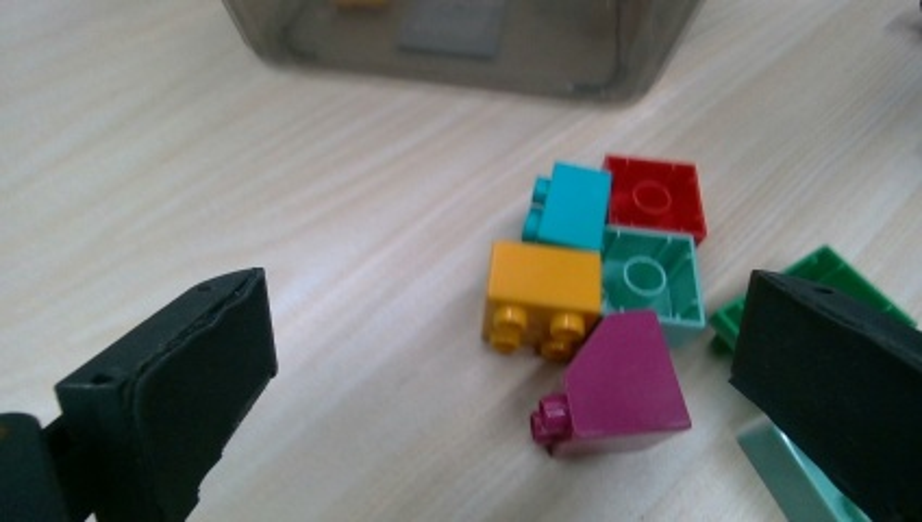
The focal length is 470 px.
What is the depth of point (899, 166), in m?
0.20
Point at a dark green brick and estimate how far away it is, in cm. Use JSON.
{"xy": [831, 268], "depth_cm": 14.7}
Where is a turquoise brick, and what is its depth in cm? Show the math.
Pixel: (572, 203)
Edge pixels: (545, 202), (605, 209)
Size in pixels = √((605 − 545)² + (209 − 202)²) = 60 px
True size ≈ 1.9 cm
Distance from the camera = focal length × true size / size in pixels = 470 × 1.9 / 60 = 14.9 cm
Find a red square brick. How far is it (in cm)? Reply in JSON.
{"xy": [655, 196], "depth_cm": 16.5}
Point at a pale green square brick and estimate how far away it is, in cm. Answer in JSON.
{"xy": [651, 281], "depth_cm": 15.1}
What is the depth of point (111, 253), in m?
0.17
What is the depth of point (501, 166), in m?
0.20
